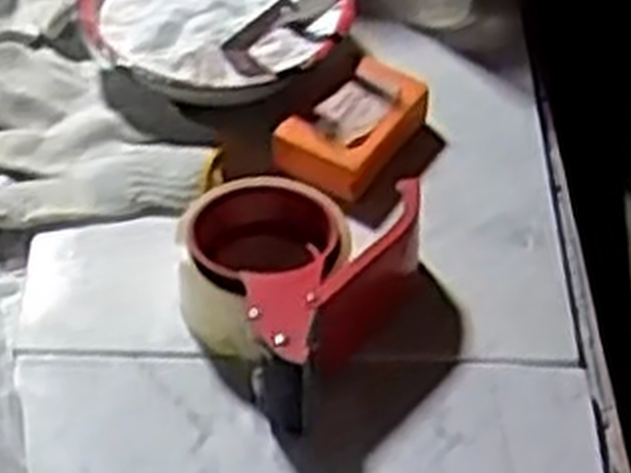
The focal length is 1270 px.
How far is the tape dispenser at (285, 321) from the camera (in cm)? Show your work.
Edge pixels: (297, 181), (297, 436)
True span ≈ 13.5 cm
Span in pixels = 436 − 181 = 255 px
Depth = focal length × true span ÷ span in pixels = 1270 × 13.5 ÷ 255 = 67.2 cm
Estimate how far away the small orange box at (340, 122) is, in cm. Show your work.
Edge pixels: (398, 69), (301, 182)
True span ≈ 9.0 cm
Span in pixels = √((398 − 301)² + (182 − 69)²) = 149 px
Depth = focal length × true span ÷ span in pixels = 1270 × 9.0 ÷ 149 = 76.7 cm
